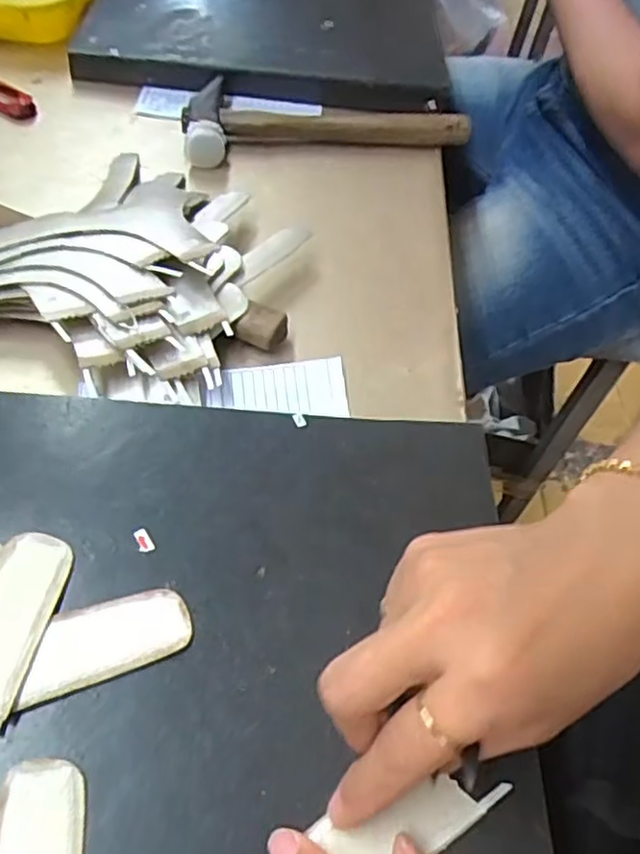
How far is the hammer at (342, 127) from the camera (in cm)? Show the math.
Edges: (183, 142), (465, 116)
Real size across the view: about 21.7 cm
Apparent size = sqrt((465 - 183)^2 + (142 - 116)^2) = 283 px
Focal length: about 680 px
Depth = focal length * real size / apparent size = 680 * 21.7 / 283 = 52.1 cm
